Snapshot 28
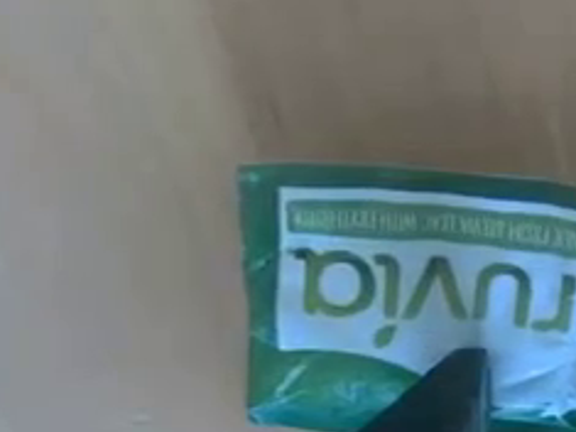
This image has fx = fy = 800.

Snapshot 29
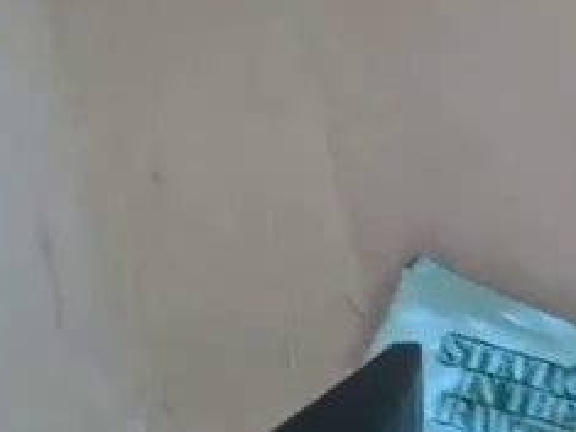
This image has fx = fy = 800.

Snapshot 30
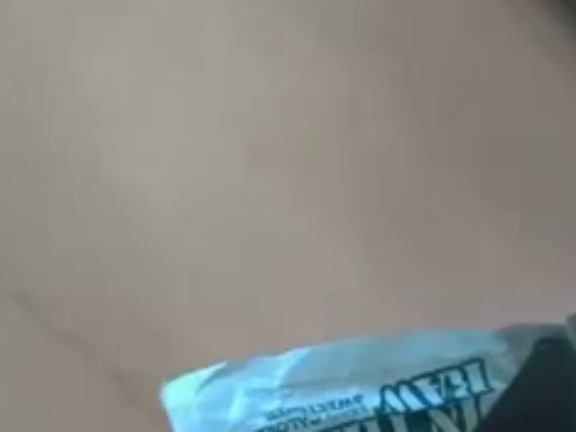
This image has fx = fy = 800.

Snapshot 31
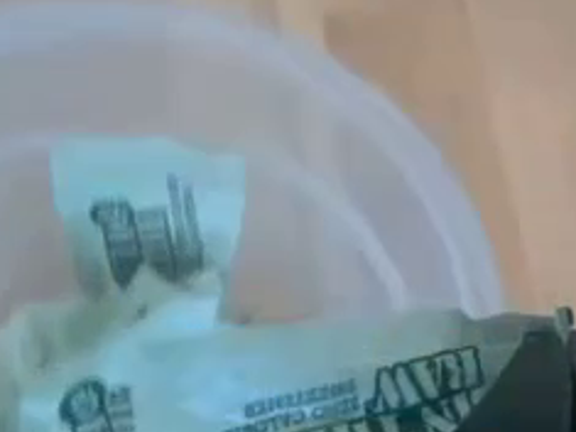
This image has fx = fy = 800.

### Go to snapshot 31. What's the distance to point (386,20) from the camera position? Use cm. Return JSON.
{"answer_cm": 25.7}

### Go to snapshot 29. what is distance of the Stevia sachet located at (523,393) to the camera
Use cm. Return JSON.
{"answer_cm": 14.7}

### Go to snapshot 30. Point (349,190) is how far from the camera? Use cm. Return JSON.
{"answer_cm": 13.0}

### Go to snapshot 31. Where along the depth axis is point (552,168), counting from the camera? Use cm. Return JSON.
{"answer_cm": 23.4}

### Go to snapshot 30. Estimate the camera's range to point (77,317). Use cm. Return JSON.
{"answer_cm": 14.1}

